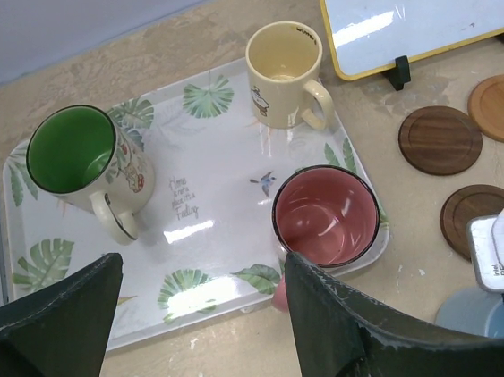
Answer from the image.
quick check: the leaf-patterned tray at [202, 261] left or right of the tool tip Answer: left
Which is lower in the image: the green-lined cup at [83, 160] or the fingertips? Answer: the fingertips
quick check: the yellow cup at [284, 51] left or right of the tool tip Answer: right
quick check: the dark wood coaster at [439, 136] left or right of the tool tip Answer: right
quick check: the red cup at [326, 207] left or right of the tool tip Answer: right
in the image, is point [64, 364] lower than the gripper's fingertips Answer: yes
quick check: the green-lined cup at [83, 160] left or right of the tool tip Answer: left
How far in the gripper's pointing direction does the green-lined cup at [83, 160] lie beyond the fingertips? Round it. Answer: roughly 26 cm
